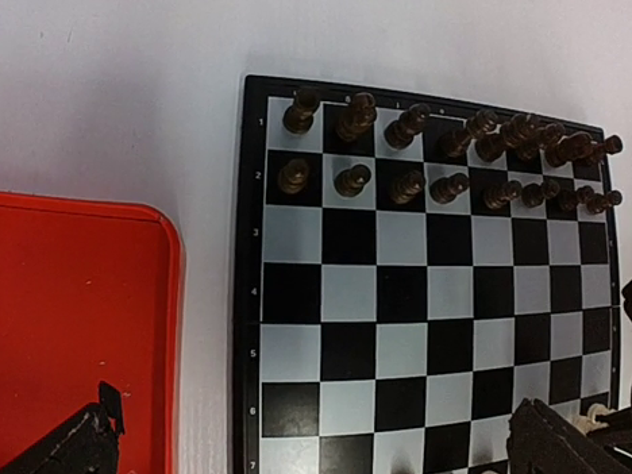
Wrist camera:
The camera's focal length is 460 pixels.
Input: How far into the scene is the point at (270, 232), counting from the camera, in m? Use a full sentence.
Output: From where the picture was taken, the point at (270, 232) is about 0.249 metres away.
Input: How long would a straight line from the point at (181, 103) to the point at (316, 197) be, in m? Use a full sentence.
Output: The segment joining the point at (181, 103) and the point at (316, 197) has a length of 0.101 metres.
Input: What's the distance from my viewpoint to the point at (316, 197), in m? Use a full sentence.
Output: The range from the camera to the point at (316, 197) is 0.256 metres.
Input: How far away from the viewer does the point at (335, 299) sit, in m? Use a full sentence.
Output: From the viewpoint of this photo, the point at (335, 299) is 0.251 metres away.
Input: For the log: distance between the point at (270, 232) and the point at (335, 299), in m? Use a full sentence.
Output: A straight line from the point at (270, 232) to the point at (335, 299) would be 0.051 metres long.
Input: Of the point at (70, 362) and the point at (569, 47), which lies nearer to the camera? Use a full sentence.
Output: Looking at the point at (70, 362) and the point at (569, 47), what sits nearer the lens is the point at (70, 362).
Input: Please give distance of the point at (70, 362) from the point at (424, 162). In m, please. Use a full sentence.
Output: A straight line from the point at (70, 362) to the point at (424, 162) would be 0.240 metres long.
Input: Give the depth of the point at (181, 103) relative to the camera. In m, please. Use a full sentence.
Output: The estimated depth of the point at (181, 103) from the camera is 0.262 metres.
